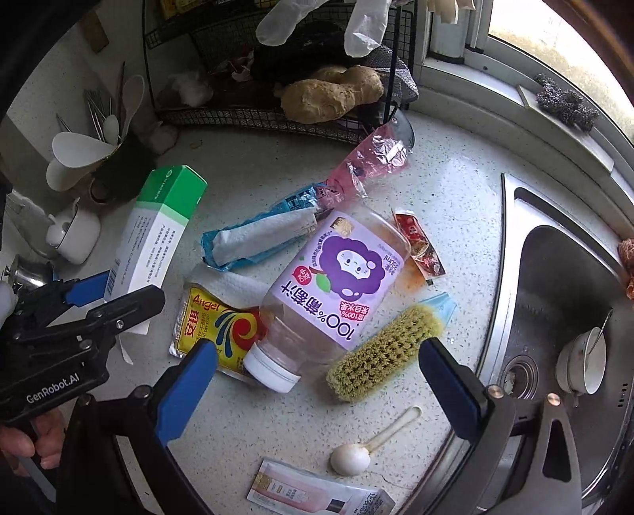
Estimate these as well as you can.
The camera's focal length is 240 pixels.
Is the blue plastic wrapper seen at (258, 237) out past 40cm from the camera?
no

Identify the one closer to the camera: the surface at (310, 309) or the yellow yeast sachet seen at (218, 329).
surface at (310, 309)

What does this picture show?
It shows a speckled kitchen counter beside a metal sink, with a bottle, a brush, a spoon, a box and several packets lying on it, and a black gripper reaching in.

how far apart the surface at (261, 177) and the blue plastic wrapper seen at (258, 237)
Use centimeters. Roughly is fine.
10

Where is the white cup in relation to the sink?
The white cup is in the sink.

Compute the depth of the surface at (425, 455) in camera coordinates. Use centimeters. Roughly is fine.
14

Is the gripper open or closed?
The gripper is open.

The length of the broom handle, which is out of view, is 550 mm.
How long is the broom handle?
The broom handle is 550 mm long.

